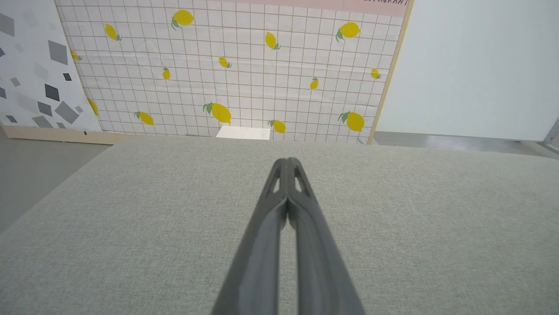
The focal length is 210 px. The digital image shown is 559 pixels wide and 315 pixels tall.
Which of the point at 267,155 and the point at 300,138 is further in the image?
the point at 300,138

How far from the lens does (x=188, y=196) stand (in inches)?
11.34

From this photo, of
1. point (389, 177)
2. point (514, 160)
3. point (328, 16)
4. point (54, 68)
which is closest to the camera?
point (389, 177)

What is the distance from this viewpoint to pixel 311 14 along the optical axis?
2.392 ft

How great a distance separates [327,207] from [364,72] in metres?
0.715

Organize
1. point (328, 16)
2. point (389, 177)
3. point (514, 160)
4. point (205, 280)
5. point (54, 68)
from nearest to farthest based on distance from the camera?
point (205, 280) < point (389, 177) < point (514, 160) < point (328, 16) < point (54, 68)

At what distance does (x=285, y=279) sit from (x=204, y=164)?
0.225 metres

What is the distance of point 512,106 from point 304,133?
114.1cm

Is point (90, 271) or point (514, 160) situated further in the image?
point (514, 160)

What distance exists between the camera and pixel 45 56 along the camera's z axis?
80.0 cm

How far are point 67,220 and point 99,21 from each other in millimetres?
830

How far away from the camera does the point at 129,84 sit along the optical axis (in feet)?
2.844

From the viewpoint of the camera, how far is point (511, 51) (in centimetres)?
92.0

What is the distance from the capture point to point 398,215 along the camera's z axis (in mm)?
273

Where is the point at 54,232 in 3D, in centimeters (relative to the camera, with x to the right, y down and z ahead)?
(-26.4, 10.0, 23.5)

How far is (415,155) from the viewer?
422mm

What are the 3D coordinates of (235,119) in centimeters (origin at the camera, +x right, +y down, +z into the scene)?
(-19.0, -12.9, 94.2)

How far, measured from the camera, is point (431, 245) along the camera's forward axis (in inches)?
9.35

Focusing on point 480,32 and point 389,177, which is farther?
point 480,32

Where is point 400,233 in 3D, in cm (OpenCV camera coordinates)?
(14.6, 10.2, 24.9)

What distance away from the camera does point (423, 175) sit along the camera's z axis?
355 millimetres

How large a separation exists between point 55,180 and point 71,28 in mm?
603

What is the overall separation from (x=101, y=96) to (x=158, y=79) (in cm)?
28.6
